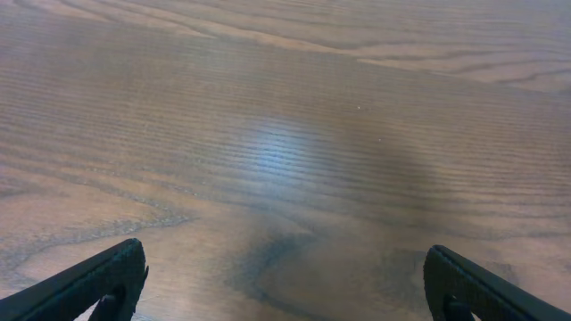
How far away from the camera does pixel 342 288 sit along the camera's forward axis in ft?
0.581

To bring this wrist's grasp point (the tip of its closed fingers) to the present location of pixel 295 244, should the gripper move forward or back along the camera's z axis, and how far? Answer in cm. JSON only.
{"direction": "forward", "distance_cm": 9.3}

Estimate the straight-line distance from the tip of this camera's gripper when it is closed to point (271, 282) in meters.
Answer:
0.090

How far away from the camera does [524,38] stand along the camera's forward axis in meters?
0.326

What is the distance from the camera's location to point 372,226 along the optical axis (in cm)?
19.9

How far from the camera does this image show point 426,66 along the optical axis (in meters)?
0.288

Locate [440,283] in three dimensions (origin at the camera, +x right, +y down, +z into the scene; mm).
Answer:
(46, 37, 84)

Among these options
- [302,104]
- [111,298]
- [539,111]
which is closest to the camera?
[111,298]

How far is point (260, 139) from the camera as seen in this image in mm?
227

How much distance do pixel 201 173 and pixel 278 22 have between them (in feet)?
0.618

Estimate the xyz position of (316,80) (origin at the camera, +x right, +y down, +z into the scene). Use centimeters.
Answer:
(3.0, -7.2, 26.4)

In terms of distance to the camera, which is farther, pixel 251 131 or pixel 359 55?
pixel 359 55

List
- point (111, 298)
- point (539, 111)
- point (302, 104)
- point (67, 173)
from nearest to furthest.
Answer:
point (111, 298) → point (67, 173) → point (302, 104) → point (539, 111)

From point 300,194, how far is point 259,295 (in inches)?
2.79

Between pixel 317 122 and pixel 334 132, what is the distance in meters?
0.016

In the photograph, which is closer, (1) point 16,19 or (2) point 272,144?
(2) point 272,144

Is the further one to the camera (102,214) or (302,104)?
(302,104)

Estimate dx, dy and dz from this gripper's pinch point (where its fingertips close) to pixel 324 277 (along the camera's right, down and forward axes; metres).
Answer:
(0.026, 0.039, 0.085)

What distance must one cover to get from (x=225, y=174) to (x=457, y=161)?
184 mm

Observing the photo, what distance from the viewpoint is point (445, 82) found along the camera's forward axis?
278 millimetres

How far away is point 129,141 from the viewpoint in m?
0.216

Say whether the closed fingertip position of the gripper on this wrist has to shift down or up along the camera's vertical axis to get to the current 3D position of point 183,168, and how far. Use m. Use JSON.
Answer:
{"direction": "up", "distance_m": 0.029}

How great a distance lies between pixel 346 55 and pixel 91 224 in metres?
0.256

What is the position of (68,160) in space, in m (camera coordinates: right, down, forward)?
(-0.152, 0.001, 0.203)

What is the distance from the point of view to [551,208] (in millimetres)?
218

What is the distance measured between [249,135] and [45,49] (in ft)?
0.666

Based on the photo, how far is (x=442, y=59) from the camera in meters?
0.296
